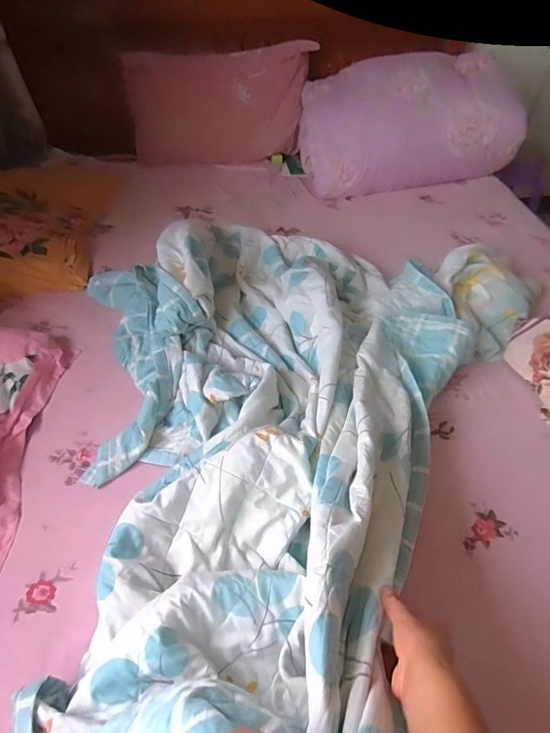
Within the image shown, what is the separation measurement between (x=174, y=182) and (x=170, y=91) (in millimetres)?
308

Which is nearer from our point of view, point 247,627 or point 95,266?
point 247,627

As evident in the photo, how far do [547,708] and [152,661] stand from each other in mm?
560

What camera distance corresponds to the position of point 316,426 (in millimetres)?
783

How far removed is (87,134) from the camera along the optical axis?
1.872 meters

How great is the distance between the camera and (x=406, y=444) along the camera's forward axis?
728 millimetres

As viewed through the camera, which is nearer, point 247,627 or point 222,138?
point 247,627

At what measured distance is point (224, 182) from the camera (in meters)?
1.615

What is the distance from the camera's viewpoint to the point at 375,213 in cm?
144.0

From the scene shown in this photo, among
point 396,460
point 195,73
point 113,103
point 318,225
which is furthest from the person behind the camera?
point 113,103

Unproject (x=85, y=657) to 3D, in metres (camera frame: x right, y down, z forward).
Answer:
(-0.263, 0.404, 0.617)

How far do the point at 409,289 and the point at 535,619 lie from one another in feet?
2.213

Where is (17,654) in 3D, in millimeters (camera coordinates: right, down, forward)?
(-365, 407, 630)

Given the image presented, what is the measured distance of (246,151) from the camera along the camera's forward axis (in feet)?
5.520

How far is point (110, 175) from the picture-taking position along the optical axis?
173.7 centimetres

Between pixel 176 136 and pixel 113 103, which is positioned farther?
pixel 113 103

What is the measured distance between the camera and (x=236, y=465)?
28.18 inches

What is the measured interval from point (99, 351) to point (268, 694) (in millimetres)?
744

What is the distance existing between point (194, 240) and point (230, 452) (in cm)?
55.7

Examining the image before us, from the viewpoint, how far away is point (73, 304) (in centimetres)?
111.9

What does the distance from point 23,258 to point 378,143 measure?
106.9cm

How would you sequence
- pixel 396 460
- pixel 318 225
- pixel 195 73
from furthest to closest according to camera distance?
1. pixel 195 73
2. pixel 318 225
3. pixel 396 460

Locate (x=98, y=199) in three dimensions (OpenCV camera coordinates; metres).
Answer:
(-0.662, -0.630, 1.673)
